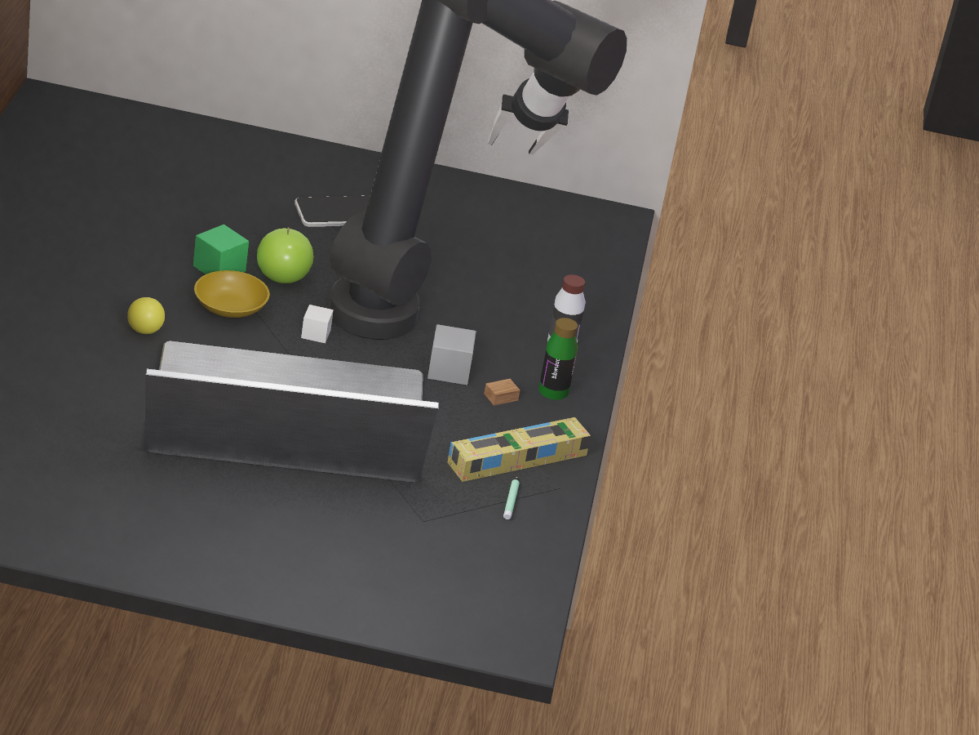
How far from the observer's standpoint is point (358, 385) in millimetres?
3340

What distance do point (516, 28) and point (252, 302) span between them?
0.544 metres

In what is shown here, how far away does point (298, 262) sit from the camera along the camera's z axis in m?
3.496

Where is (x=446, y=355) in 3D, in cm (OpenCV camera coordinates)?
(-5.8, -1.6, 337.1)

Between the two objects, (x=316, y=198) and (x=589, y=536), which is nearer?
(x=316, y=198)

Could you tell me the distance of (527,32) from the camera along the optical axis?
3.307m

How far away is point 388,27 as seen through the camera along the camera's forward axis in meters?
3.763

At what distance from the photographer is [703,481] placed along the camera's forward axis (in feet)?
15.646

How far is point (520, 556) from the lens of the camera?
10.203 feet

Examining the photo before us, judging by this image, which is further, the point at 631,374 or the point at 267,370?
the point at 631,374

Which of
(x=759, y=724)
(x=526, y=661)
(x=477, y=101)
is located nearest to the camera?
(x=526, y=661)

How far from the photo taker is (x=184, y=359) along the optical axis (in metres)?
3.329

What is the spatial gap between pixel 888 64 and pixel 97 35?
3.010 meters

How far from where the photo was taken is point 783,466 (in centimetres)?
484.7

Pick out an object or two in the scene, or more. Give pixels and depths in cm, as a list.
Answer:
- block [316,323]: 341.5 cm
- bowl [232,293]: 349.0 cm

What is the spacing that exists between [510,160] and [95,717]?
112.3 centimetres

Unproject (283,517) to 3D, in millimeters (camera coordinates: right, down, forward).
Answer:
(-259, 188, 3105)

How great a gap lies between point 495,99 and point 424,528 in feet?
3.009
